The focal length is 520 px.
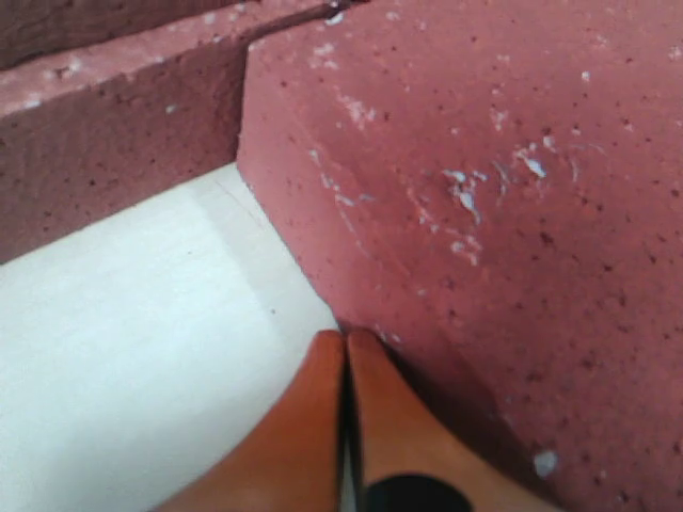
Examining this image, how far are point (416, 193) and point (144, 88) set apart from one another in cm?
5.4

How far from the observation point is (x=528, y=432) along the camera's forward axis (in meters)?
0.085

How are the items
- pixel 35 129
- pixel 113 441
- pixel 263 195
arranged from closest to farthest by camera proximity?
pixel 35 129 < pixel 113 441 < pixel 263 195

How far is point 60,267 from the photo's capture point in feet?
0.411

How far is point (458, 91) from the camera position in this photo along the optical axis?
0.356 feet

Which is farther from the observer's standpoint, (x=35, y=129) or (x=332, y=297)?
(x=332, y=297)

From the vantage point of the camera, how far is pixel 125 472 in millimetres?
113

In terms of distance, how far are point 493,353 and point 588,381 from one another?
0.057 ft

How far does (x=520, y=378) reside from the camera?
88mm

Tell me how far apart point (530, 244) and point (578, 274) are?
10 mm

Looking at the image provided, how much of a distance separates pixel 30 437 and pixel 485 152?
4.36 inches

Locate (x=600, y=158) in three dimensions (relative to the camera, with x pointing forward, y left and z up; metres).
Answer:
(0.109, -0.054, 0.015)

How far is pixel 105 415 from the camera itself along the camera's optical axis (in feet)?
0.381

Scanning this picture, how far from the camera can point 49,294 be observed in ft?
0.402

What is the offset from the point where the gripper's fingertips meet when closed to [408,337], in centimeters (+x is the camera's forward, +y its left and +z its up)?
(-1.8, -1.2, 1.1)

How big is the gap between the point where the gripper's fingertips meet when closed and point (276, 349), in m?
0.020

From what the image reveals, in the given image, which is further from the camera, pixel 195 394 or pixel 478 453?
pixel 195 394

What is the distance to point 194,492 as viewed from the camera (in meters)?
0.062

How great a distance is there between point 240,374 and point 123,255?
0.041m

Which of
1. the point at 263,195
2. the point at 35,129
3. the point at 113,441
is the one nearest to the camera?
the point at 35,129

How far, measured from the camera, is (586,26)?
0.125 m

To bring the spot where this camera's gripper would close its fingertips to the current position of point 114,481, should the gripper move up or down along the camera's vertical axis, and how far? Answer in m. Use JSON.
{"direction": "down", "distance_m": 0.021}

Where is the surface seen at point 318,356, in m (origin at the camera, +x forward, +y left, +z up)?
(0.101, 0.004, -0.024)

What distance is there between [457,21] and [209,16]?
0.174 ft

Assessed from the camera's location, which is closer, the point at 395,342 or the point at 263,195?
the point at 395,342

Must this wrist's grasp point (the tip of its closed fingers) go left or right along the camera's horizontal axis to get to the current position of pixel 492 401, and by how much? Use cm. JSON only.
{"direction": "right", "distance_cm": 2.3}

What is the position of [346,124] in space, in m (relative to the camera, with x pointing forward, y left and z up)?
(0.100, -0.001, 0.021)
